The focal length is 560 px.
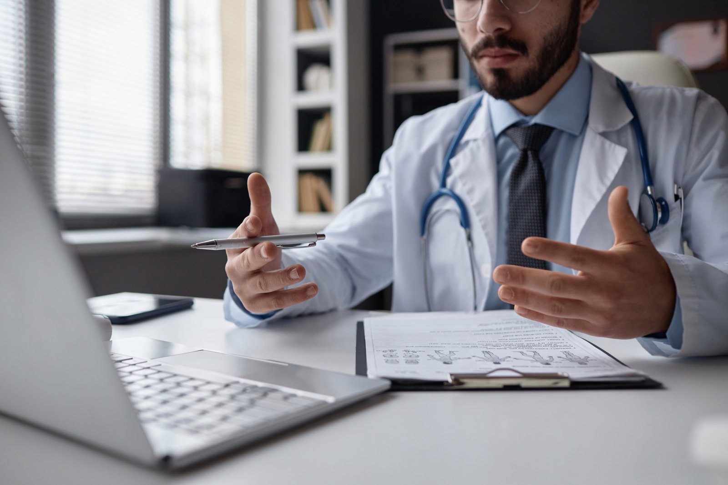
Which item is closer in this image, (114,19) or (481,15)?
(481,15)

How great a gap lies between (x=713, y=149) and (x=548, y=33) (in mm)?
419

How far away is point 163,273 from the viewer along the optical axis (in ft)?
7.29

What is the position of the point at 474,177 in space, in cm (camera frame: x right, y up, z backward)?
(24, 14, -124)

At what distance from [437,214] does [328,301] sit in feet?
1.24

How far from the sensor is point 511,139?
1.27 meters

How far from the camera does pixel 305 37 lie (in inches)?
131

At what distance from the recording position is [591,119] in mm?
1191

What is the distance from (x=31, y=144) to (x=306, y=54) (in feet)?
5.83

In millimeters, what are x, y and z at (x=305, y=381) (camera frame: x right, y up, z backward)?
(-54, -129, -524)

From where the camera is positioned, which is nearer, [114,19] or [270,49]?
[114,19]

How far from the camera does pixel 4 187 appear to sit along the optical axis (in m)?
0.36

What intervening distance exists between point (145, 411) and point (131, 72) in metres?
2.57

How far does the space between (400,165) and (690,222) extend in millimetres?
615

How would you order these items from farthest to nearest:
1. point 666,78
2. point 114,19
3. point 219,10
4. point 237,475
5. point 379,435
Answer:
point 219,10, point 114,19, point 666,78, point 379,435, point 237,475

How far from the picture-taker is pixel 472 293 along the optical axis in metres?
1.21

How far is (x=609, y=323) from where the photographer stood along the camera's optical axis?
633 millimetres

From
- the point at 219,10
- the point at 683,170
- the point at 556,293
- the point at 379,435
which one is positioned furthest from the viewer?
the point at 219,10

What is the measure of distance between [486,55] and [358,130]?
224 centimetres

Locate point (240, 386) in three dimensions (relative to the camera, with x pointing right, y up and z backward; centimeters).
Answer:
(-11, -12, -49)

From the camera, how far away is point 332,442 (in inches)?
16.5

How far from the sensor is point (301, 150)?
3.41m
